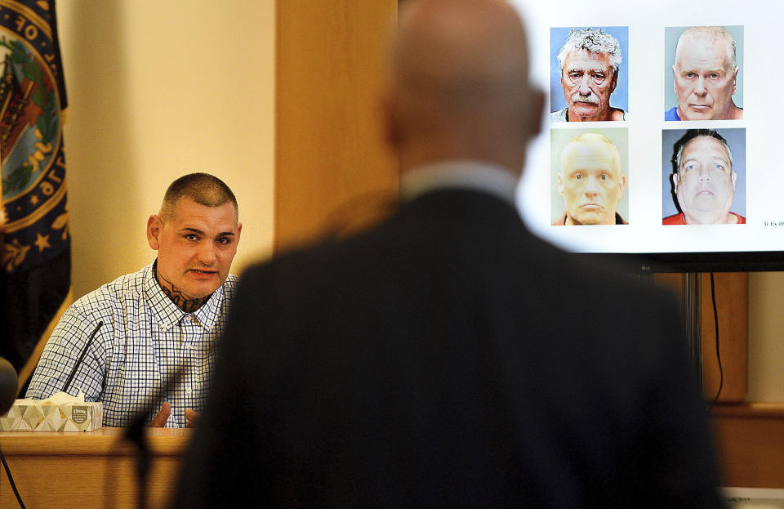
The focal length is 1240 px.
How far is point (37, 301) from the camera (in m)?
3.37
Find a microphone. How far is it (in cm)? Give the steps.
Position in the image: (82, 355)
Endpoints: (63, 391), (100, 322)
Span in pixels = √((100 − 63)² + (391 − 322)²) = 78 px
Real span ≈ 17.9 cm
Depth = focal length × real span / span in pixels = 1240 × 17.9 / 78 = 284.6 cm
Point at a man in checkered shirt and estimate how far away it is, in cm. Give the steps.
Position in the image: (154, 315)
Endpoints: (103, 423), (230, 190)
Span in pixels = √((230 − 103)² + (423 − 190)²) = 265 px
Real span ≈ 69.9 cm
Depth = focal length × real span / span in pixels = 1240 × 69.9 / 265 = 327.1 cm
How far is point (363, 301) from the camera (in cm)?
144.3
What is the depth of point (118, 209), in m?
3.75
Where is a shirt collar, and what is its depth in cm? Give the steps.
Position in the image: (460, 179)
Endpoints: (400, 178), (517, 179)
Span in pixels = √((517 − 400)² + (179 − 178)²) = 117 px
Real span ≈ 14.0 cm
Depth = focal length × real span / span in pixels = 1240 × 14.0 / 117 = 148.4 cm
